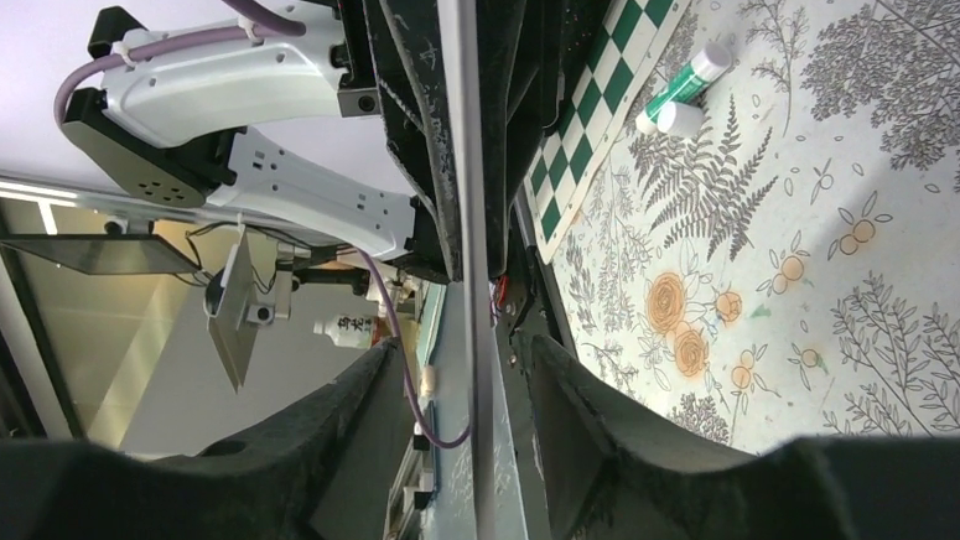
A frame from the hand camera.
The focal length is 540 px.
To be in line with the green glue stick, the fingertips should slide 0.140 m right.
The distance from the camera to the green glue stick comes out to 0.308 m.
